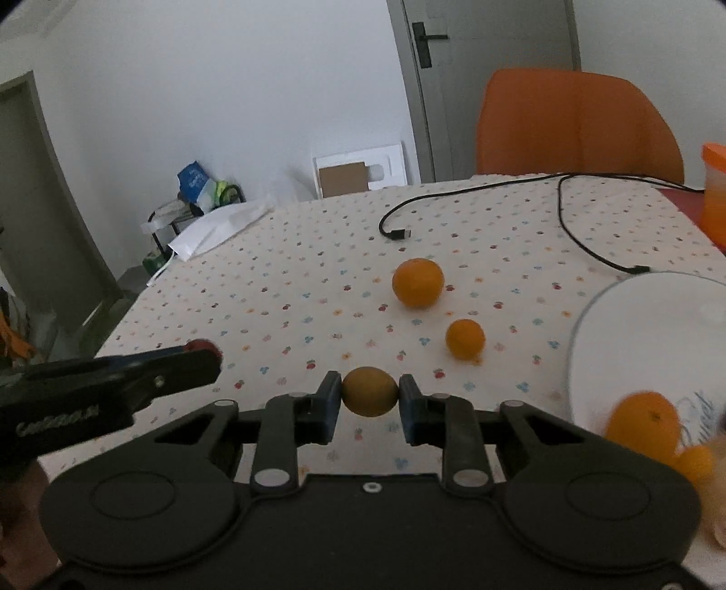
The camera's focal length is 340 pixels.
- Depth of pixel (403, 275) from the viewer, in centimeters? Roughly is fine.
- Approximately 25 centimeters.
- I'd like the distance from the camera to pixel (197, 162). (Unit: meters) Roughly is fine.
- Pixel (197, 162) sits about 1.64 meters away.
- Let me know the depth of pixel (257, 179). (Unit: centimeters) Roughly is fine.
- That's 173 centimeters.
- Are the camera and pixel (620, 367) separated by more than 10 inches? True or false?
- false
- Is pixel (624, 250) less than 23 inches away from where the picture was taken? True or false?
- true
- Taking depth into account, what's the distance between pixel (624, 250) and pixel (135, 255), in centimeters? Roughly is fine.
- I get 286 centimeters.
